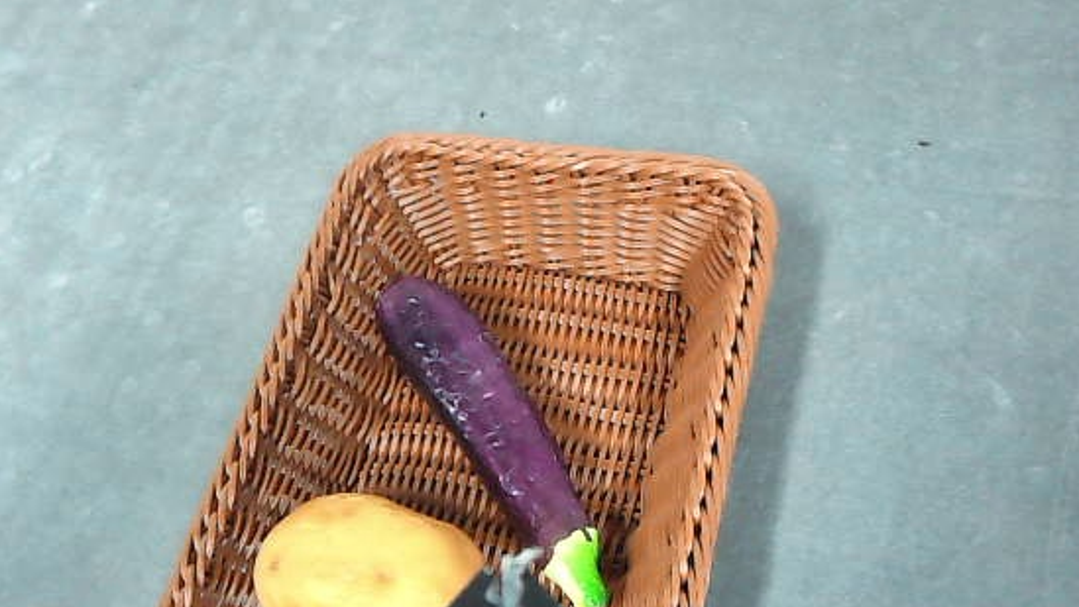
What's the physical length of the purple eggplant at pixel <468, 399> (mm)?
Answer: 151
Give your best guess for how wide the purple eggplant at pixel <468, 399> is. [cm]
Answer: 3.2
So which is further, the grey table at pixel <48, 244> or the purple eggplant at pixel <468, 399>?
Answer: grey table
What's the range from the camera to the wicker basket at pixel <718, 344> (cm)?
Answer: 33.7
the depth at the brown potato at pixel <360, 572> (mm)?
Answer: 314
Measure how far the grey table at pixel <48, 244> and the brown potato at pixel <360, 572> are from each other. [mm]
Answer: 308
